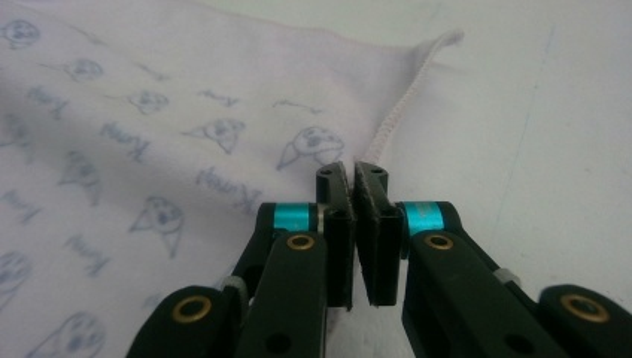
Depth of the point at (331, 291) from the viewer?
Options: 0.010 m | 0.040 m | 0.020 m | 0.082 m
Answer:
0.082 m
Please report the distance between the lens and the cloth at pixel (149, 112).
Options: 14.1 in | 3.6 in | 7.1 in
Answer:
7.1 in
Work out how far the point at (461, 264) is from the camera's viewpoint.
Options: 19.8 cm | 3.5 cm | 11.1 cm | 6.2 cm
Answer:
6.2 cm
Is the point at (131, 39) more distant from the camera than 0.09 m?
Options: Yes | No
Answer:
Yes
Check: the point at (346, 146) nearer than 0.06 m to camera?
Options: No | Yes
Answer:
No
